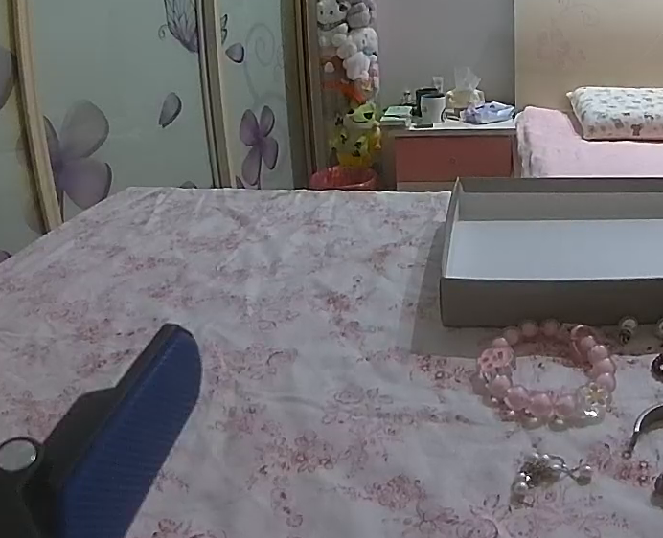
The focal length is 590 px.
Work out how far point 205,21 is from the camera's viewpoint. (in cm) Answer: 156.2 centimetres.
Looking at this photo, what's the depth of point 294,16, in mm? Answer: 2251 millimetres.
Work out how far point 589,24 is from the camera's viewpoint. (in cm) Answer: 198.0 centimetres.
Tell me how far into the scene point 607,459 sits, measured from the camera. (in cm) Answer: 24.2 centimetres.
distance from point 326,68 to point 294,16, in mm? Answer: 290 millimetres.
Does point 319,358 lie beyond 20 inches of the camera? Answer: No.
